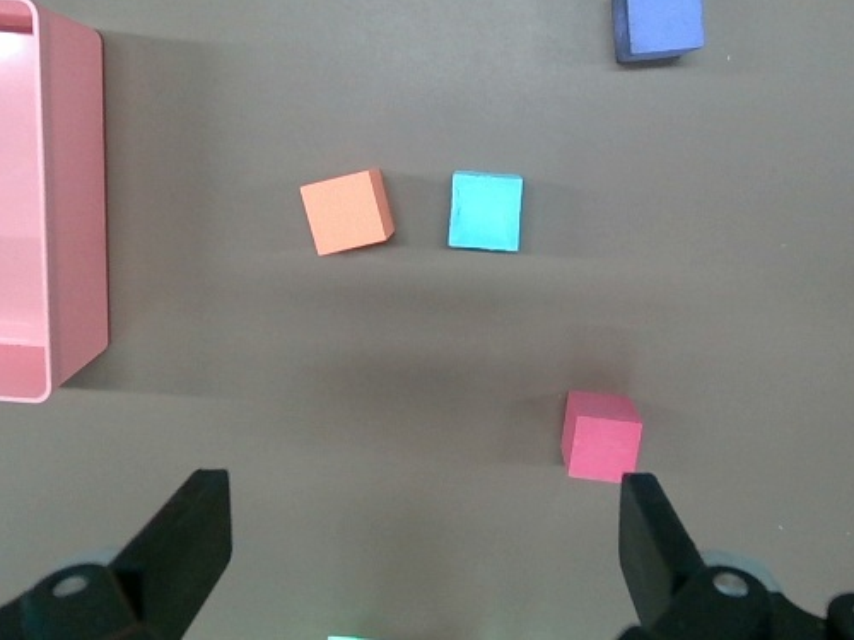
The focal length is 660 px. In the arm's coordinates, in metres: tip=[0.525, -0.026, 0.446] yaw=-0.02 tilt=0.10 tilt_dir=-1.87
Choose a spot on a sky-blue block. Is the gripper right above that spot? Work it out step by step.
Sky-blue block: pixel (485, 205)
Spot straight below the gripper: (470, 226)
Error right in the picture ≈ 0.013 m
Error up in the picture ≈ 0.017 m
Picture right, in the arm's axes = (cos(yaw), sin(yaw)) = (cos(-0.02), sin(-0.02)) = (1.000, -0.020)
Picture up, in the arm's axes = (-sin(yaw), cos(yaw)) = (0.020, 1.000)
Move = error right × picture right + error up × picture up = 0.013 × (1.000, -0.020) + 0.017 × (0.020, 1.000) = (0.013, 0.017) m
New position = tip + move = (0.525, -0.026) + (0.013, 0.017) = (0.538, -0.009) m
Length of the move = √(0.013² + 0.017²) = 0.021 m
Lined up (within 0.02 m)? 0.021 ≥ 0.02, so no
